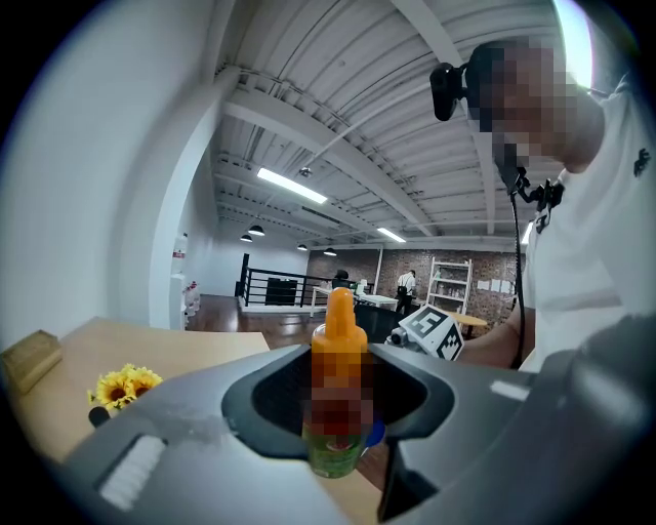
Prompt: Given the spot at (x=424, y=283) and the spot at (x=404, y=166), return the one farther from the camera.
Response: the spot at (x=424, y=283)

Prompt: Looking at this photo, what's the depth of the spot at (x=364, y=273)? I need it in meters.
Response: 5.61 metres

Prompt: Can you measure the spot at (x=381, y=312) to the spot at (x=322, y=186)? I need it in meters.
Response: 2.87 metres

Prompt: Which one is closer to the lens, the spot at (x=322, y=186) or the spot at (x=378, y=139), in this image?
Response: the spot at (x=378, y=139)

